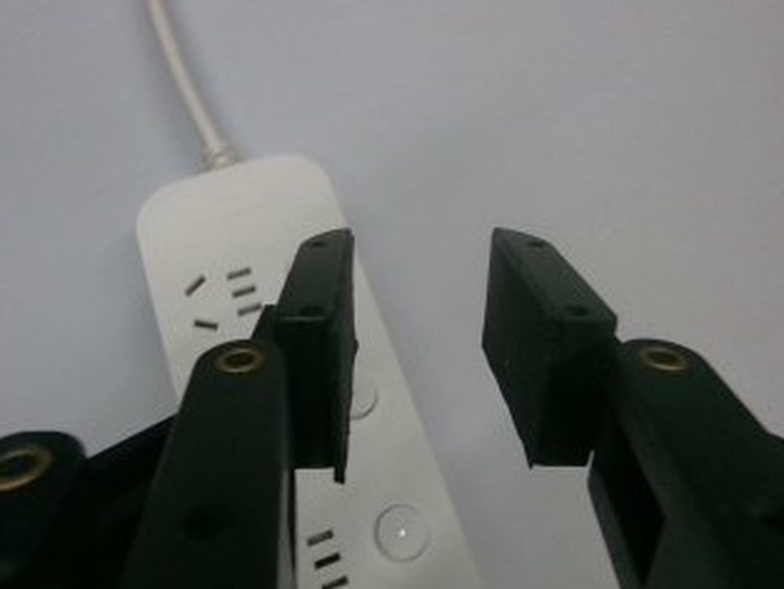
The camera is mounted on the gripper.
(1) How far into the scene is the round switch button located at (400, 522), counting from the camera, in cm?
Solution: 15.5
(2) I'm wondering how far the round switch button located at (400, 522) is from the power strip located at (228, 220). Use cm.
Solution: 11.1
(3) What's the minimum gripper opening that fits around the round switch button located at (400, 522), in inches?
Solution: 0.6
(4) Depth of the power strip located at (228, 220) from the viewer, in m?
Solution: 0.183
